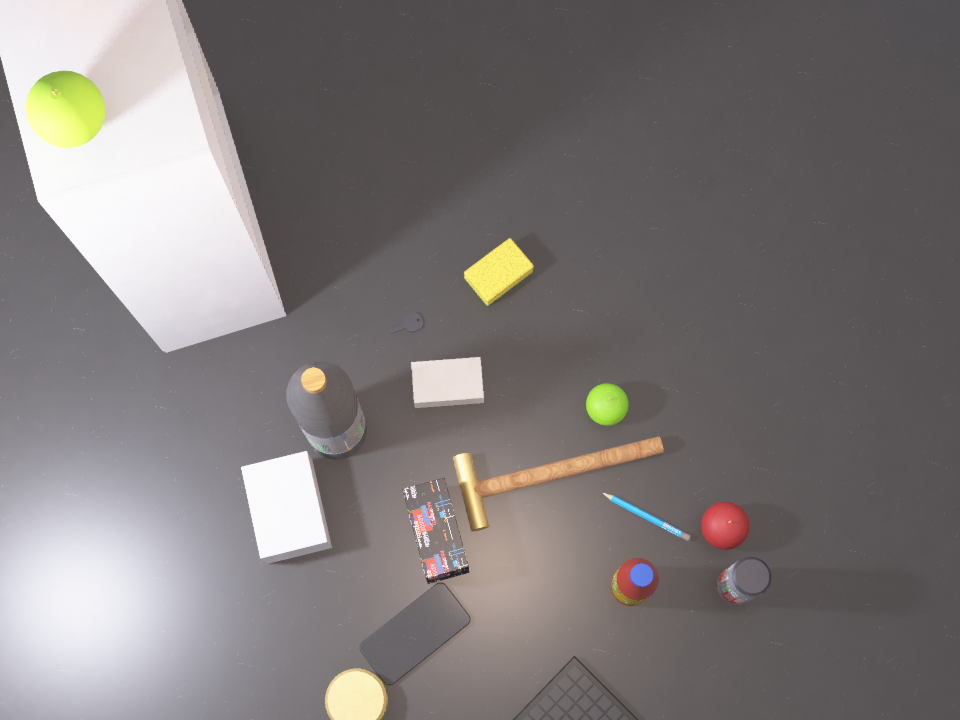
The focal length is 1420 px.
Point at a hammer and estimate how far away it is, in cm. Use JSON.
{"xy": [539, 474], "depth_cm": 203.6}
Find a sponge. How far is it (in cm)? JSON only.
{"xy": [498, 272], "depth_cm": 210.6}
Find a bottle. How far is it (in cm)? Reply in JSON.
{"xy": [327, 409], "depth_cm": 182.2}
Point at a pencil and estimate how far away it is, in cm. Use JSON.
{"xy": [648, 517], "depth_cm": 203.7}
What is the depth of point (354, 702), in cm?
194.6
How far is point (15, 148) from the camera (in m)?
2.191
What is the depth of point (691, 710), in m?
1.978
